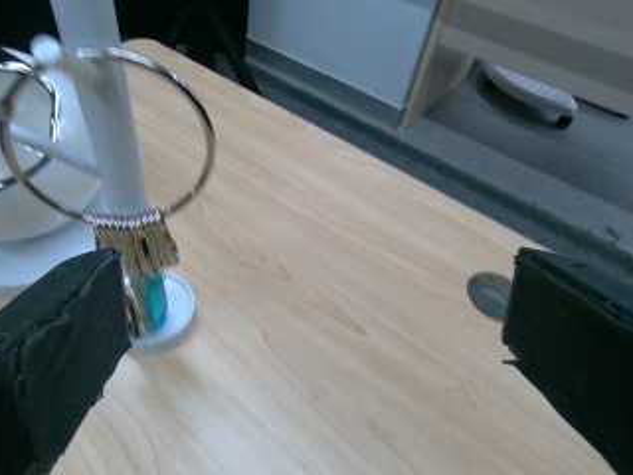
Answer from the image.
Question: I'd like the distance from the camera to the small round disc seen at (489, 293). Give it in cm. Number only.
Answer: 37.0

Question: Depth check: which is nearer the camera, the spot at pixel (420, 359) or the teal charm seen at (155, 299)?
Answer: teal charm seen at (155, 299)

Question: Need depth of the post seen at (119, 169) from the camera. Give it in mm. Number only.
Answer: 179

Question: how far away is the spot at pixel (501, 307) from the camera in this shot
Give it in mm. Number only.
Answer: 361

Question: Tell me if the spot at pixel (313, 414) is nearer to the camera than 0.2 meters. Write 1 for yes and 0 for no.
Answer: 0

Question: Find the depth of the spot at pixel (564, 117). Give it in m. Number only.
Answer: 1.769

